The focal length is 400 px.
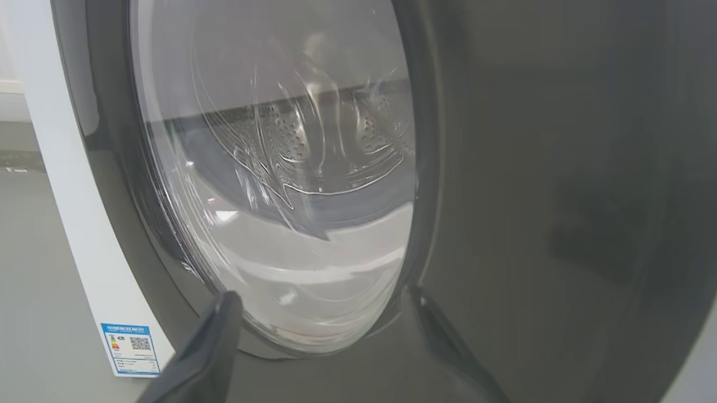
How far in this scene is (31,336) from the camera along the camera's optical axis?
2.058ft

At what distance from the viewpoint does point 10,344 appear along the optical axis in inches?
23.88

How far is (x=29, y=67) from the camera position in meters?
0.36

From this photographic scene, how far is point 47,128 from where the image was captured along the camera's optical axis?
0.39 m

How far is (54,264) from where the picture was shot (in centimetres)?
79.2

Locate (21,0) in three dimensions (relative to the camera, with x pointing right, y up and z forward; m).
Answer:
(-0.292, 0.176, 0.336)

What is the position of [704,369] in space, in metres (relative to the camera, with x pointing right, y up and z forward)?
(0.660, -0.320, 0.776)

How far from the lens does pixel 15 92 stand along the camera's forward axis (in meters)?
1.06

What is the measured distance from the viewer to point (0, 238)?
84.1 cm

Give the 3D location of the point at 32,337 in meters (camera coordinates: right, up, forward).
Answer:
(-0.549, -0.228, 0.625)

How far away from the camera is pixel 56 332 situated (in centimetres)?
64.1

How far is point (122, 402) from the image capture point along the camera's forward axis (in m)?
0.55
